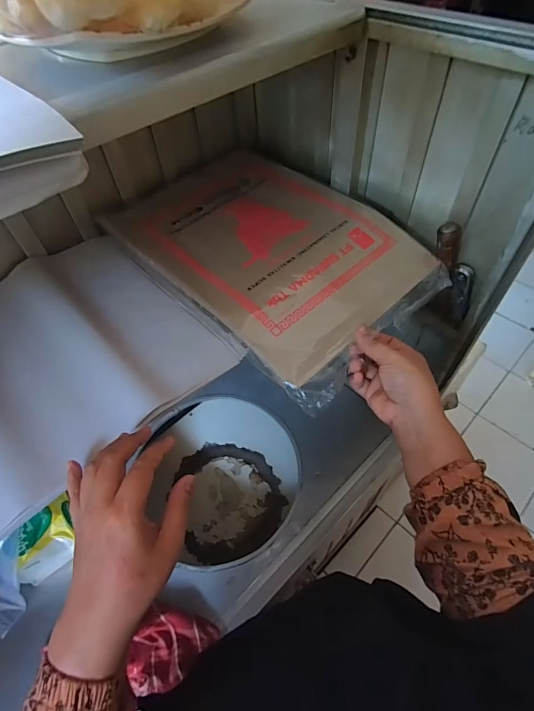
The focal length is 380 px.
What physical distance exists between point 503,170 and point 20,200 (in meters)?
0.471

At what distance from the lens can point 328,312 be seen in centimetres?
44.8

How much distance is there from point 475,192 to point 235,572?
0.696 m

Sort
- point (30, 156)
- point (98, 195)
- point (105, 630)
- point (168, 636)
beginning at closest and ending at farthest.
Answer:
1. point (30, 156)
2. point (105, 630)
3. point (98, 195)
4. point (168, 636)

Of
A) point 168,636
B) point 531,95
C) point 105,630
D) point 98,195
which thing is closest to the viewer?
point 105,630

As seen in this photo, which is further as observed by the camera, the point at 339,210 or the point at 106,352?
the point at 339,210

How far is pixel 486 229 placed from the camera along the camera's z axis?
47.0 centimetres

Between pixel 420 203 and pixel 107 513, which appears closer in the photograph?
pixel 107 513

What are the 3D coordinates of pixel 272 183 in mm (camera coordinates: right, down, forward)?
(8, -272, 598)

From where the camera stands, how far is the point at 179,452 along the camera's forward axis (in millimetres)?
968

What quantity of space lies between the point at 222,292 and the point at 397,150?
0.299 metres

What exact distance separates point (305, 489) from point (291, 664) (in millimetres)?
375

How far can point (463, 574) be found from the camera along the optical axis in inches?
13.07

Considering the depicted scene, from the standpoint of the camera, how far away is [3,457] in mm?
355

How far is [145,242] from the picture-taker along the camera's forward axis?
0.511m

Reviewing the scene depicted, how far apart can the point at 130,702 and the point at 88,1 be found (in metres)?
0.506

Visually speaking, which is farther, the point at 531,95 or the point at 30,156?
the point at 531,95

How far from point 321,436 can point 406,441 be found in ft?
1.334

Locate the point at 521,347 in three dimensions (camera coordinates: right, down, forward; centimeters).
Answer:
(128.7, -4.2, 191.3)

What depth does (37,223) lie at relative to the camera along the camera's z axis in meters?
0.519

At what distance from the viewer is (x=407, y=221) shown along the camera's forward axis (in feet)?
1.787

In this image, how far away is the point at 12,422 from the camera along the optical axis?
1.243 ft

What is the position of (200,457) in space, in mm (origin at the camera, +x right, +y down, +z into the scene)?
(-170, 261, 964)
